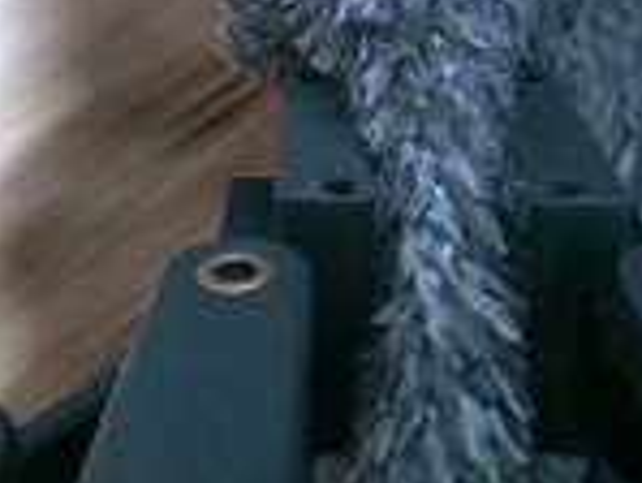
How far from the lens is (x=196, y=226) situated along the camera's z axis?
28.6 cm

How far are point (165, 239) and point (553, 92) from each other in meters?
0.197

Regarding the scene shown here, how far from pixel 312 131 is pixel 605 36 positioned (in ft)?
0.174

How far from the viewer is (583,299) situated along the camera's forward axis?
0.283 feet

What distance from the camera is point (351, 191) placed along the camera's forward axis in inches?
3.49

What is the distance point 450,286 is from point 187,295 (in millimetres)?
24

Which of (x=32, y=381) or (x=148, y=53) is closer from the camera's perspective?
(x=32, y=381)

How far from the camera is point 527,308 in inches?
3.44

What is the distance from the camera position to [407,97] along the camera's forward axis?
3.71 inches

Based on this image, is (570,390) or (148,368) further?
(570,390)

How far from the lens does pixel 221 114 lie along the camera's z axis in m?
0.314

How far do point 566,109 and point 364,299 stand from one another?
0.102 feet

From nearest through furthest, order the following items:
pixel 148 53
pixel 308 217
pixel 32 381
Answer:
pixel 308 217 → pixel 32 381 → pixel 148 53

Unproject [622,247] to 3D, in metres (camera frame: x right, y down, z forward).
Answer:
(0.028, 0.001, 0.086)

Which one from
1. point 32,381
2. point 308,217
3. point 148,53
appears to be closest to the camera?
point 308,217

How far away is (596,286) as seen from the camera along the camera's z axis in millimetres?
86

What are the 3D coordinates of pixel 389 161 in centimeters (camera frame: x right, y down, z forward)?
(0.7, -0.8, 9.1)

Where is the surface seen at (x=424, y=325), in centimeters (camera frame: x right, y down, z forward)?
(0.9, 0.7, 8.5)

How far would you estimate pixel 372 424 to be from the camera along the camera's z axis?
8.6 centimetres

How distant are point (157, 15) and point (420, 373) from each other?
0.281m

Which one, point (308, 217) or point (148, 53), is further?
point (148, 53)

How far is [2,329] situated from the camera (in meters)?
0.264
